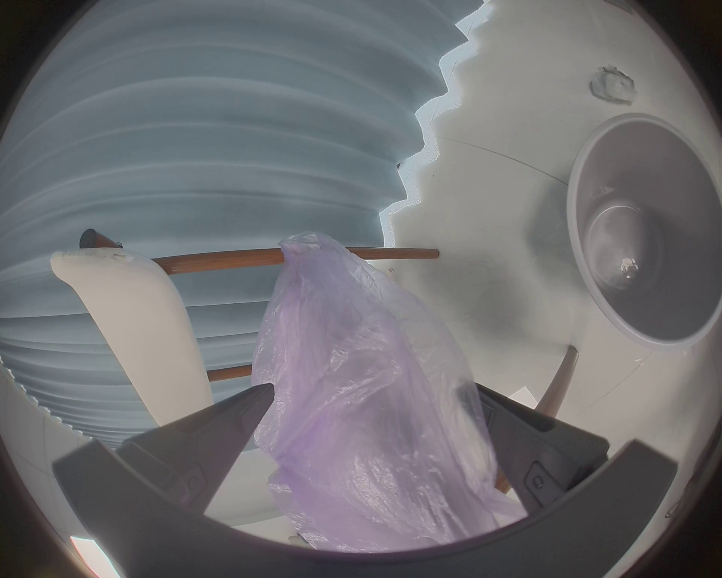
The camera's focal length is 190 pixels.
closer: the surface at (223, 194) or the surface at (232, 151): the surface at (232, 151)
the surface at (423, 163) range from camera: 610 mm
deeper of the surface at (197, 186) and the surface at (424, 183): the surface at (424, 183)
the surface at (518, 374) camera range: 380 mm
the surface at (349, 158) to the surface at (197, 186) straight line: 448 mm
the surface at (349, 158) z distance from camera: 529 mm
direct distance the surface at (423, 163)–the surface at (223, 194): 659 mm
